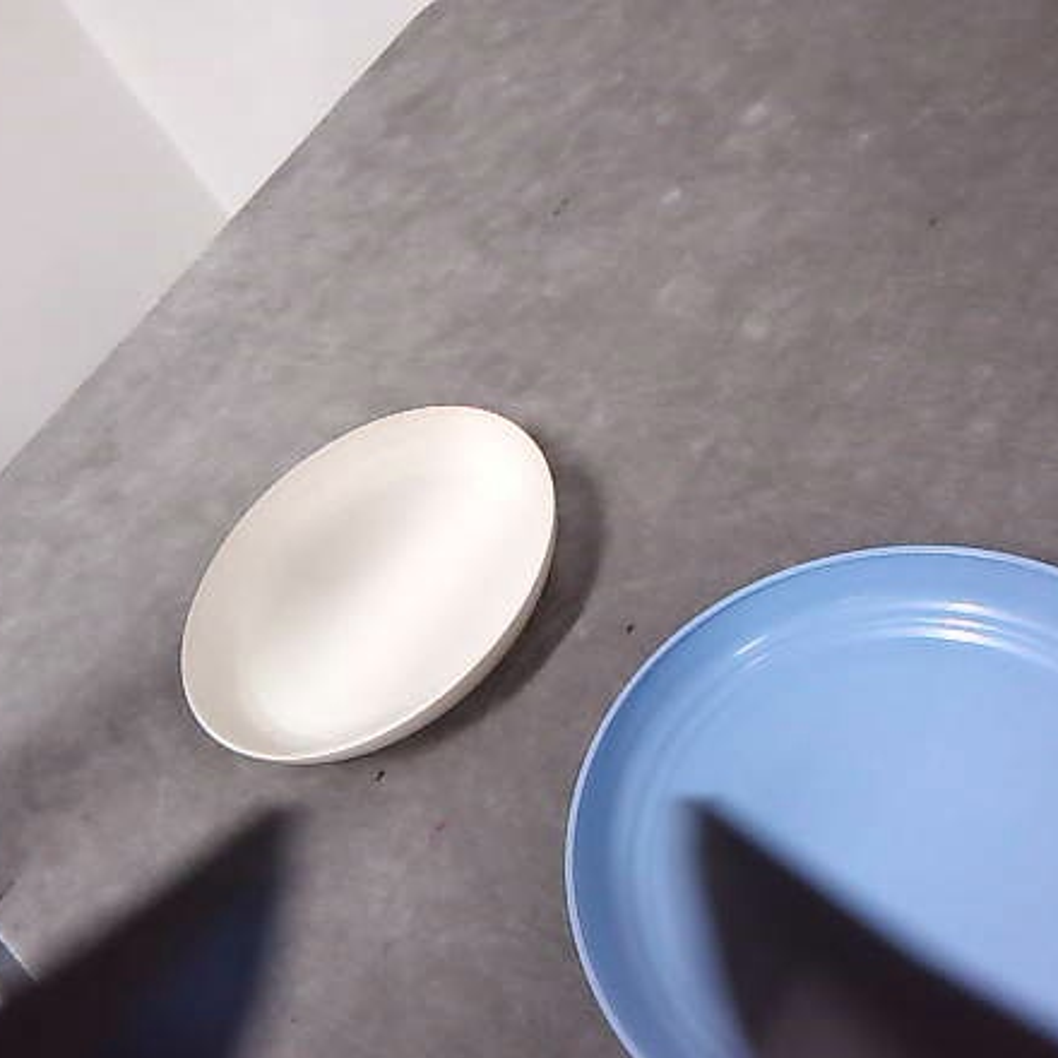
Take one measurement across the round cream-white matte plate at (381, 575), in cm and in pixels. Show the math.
Actual size: about 19.5 cm
Edge pixels: (220, 738), (526, 432)
Size in pixels = sqrt((526 - 220)^2 + (738 - 432)^2) = 433 px
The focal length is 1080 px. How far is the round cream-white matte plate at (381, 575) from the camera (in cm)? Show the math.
Distance from the camera = focal length * actual size / size in pixels = 1080 * 19.5 / 433 = 48.6 cm
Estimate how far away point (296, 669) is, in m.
0.51
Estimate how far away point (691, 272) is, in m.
0.55
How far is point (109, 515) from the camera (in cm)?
68.0
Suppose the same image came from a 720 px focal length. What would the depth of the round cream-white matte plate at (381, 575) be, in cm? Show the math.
Distance from the camera = focal length * actual size / size in pixels = 720 * 19.5 / 433 = 32.4 cm
